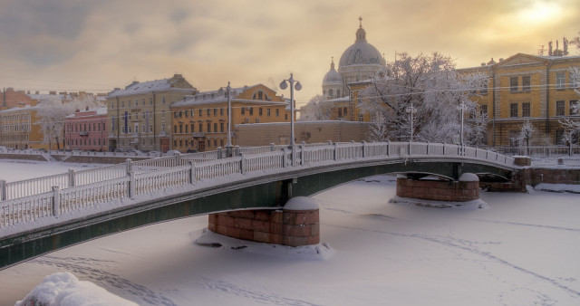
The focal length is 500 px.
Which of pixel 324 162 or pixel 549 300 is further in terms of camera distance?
pixel 324 162

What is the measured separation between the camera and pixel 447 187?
31656 millimetres

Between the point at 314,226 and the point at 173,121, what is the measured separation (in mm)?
55339

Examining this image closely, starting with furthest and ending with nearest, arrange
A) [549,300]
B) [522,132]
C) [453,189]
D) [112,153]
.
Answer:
[112,153]
[522,132]
[453,189]
[549,300]

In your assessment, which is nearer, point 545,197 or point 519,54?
point 545,197

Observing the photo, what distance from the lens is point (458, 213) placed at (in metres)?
29.6

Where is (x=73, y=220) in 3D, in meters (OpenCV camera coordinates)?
(-5.00, 1.56, 11.59)

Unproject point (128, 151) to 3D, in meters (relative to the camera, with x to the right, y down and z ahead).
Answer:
(-21.01, -0.18, 65.06)

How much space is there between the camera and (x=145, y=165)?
17281 mm

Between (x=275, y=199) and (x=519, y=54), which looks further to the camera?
(x=519, y=54)

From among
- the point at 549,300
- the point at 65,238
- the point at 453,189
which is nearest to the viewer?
the point at 65,238

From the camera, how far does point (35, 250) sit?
36.3ft

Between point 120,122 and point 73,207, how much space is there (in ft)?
229

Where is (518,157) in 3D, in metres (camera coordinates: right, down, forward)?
(17.26, 0.38, 37.78)

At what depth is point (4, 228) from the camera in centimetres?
1042

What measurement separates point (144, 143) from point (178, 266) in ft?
196

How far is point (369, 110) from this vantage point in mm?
51156

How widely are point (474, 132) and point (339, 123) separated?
14.2 metres

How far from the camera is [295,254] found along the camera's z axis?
58.9 ft

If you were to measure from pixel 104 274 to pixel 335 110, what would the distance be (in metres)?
64.6

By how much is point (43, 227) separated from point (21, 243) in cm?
53

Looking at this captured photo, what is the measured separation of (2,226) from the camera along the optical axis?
1048 cm

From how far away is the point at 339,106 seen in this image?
7825 centimetres
